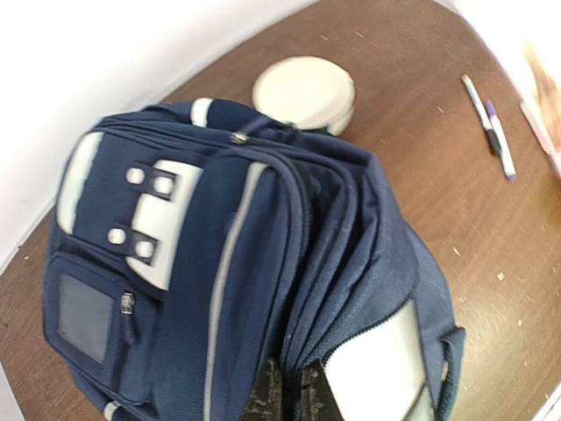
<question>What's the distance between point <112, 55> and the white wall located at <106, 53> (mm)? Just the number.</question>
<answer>12</answer>
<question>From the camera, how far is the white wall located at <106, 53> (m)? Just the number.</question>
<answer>0.316</answer>
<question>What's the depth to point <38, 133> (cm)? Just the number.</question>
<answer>31.9</answer>
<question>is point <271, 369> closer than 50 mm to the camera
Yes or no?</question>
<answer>no</answer>
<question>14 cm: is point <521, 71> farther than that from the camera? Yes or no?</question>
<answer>yes</answer>
